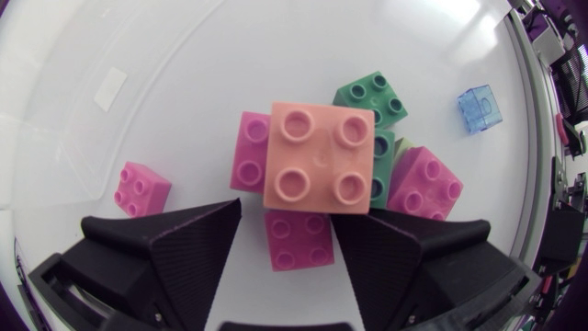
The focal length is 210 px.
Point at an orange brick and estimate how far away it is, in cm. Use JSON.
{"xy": [320, 157], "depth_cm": 5.8}
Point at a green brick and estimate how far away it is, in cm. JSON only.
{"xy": [373, 97], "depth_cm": 10.4}
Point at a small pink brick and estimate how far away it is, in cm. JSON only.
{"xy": [141, 188], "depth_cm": 10.4}
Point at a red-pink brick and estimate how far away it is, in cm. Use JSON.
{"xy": [299, 241], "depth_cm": 9.2}
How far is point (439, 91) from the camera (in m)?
0.123
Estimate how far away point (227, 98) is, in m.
0.130
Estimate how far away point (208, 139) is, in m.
0.126
